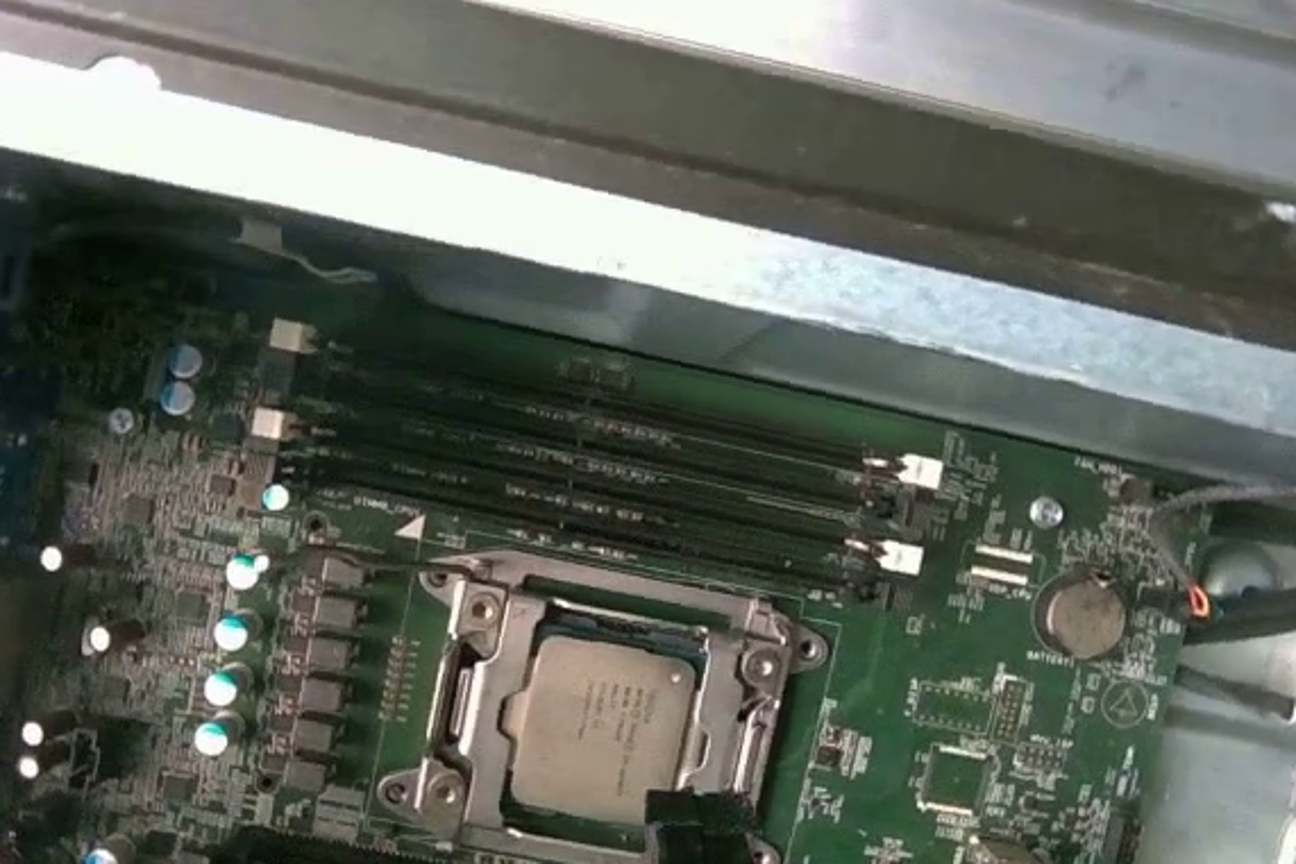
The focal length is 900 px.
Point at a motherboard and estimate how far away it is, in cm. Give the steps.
Pixel: (421, 586)
Edge pixels: (33, 637), (1160, 558)
Apparent span = √((1160 − 33)² + (637 − 558)²) = 1130 px
Real span ≈ 28.8 cm
Depth = focal length × real span / apparent span = 900 × 28.8 / 1130 = 22.9 cm
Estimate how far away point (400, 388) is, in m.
0.223
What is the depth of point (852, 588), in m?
0.222
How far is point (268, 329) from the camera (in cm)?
22.1
